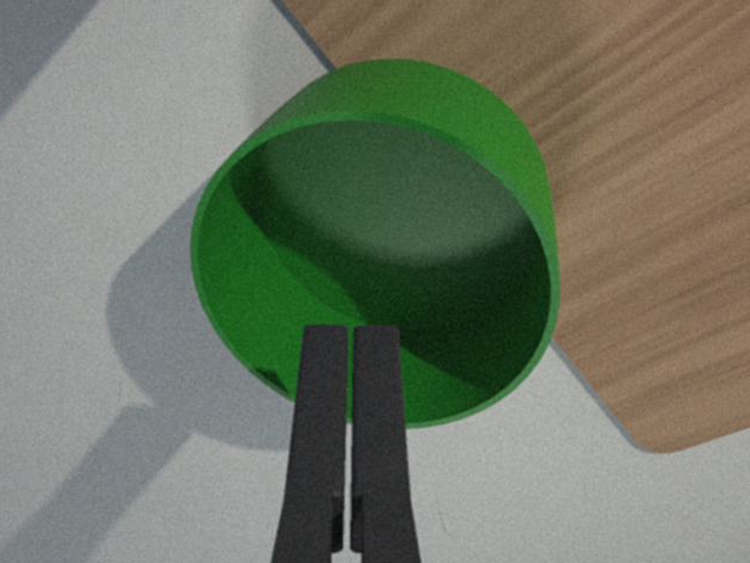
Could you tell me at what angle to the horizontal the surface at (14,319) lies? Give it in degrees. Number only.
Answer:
0
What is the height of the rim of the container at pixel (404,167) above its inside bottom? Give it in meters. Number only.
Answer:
0.04
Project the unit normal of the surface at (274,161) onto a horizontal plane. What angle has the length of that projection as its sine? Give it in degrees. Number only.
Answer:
0
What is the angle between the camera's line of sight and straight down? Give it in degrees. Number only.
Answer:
35
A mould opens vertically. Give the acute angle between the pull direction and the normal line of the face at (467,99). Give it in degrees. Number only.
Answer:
89
